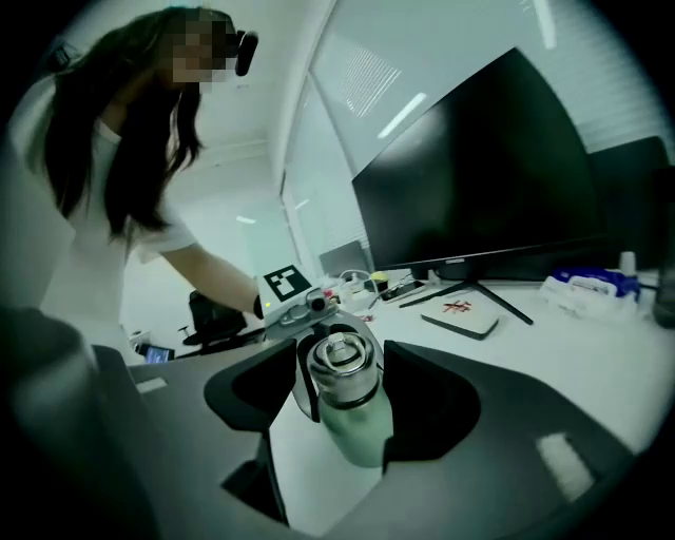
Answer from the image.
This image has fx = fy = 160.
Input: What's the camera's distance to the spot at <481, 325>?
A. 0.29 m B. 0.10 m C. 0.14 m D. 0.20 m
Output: D
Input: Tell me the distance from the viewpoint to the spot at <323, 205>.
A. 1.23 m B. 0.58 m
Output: A
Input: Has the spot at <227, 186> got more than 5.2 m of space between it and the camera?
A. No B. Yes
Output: A
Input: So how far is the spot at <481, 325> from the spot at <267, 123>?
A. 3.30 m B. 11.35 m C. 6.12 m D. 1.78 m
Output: A
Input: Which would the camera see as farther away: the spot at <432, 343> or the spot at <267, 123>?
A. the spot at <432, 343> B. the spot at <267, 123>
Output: B
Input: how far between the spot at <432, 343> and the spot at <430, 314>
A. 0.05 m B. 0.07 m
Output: B
